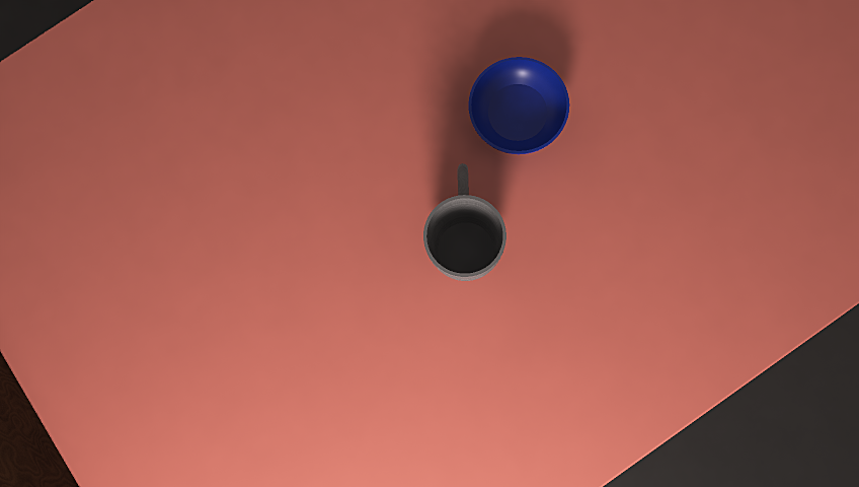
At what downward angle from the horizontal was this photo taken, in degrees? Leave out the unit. 80
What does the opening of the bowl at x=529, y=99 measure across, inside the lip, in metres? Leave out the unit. 0.09
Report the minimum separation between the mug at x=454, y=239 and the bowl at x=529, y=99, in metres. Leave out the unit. 0.04
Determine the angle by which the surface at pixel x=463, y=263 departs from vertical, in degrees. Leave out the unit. 90
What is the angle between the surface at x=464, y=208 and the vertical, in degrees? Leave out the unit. 4
